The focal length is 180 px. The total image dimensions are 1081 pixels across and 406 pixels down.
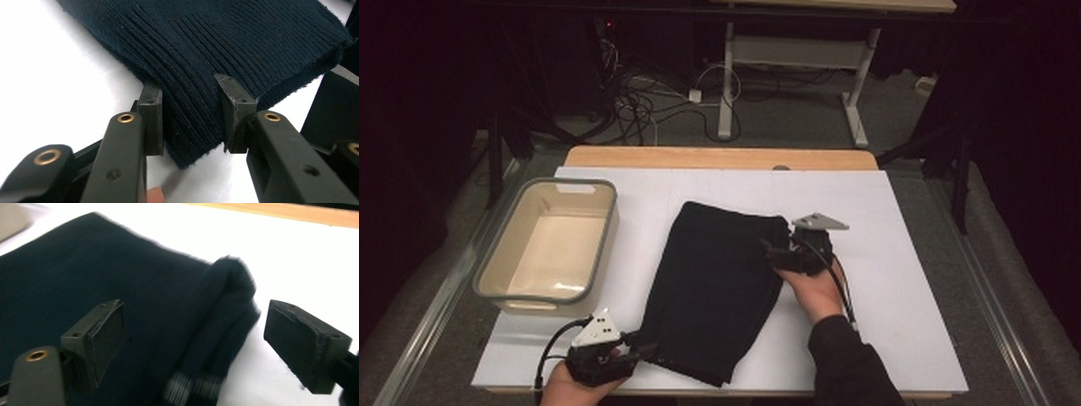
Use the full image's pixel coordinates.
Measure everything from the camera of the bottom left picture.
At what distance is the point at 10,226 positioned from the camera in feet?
0.893

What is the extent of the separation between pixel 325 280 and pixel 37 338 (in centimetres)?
27.3

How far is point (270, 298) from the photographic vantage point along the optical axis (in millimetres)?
176

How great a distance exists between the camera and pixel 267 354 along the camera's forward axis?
142mm

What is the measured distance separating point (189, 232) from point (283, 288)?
0.470 ft

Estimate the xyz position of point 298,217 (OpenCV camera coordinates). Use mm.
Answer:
(186, -135, 284)

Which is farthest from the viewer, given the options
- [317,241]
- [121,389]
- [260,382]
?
[317,241]

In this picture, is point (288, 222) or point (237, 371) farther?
point (288, 222)

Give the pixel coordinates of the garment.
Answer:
(85,279)

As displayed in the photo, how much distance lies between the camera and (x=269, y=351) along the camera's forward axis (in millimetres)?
143

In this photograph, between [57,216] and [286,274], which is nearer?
[286,274]

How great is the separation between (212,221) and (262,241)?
81 mm

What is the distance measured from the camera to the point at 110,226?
0.237 metres

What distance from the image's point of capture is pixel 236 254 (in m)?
0.219

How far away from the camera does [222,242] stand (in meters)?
0.237

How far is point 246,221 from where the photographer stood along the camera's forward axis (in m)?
0.266

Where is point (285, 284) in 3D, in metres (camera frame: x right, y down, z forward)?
(0.108, -0.020, 0.186)

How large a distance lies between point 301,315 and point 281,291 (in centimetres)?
11.6
